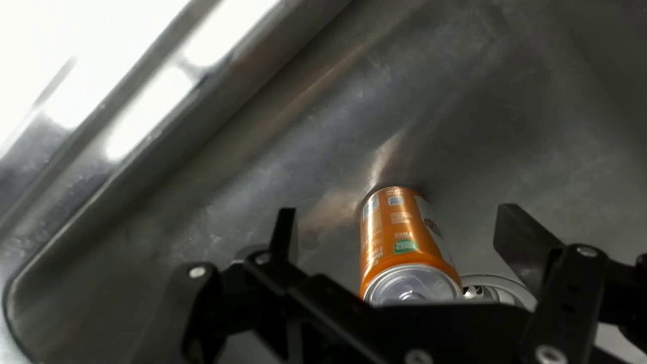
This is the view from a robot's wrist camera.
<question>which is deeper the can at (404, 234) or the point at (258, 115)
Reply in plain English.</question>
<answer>The point at (258, 115).</answer>
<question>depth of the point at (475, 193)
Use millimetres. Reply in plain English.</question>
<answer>Looks like 286 mm.</answer>
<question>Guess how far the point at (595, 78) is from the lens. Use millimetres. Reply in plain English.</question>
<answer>Its depth is about 243 mm.</answer>
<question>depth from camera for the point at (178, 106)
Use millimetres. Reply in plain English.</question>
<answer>Looks like 147 mm.</answer>
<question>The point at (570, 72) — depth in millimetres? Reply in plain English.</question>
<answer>It's 246 mm away.</answer>
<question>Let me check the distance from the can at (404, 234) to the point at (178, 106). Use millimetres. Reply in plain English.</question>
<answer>Straight line: 139 mm.</answer>
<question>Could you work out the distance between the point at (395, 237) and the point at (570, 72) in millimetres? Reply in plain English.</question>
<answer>roughly 164 mm</answer>
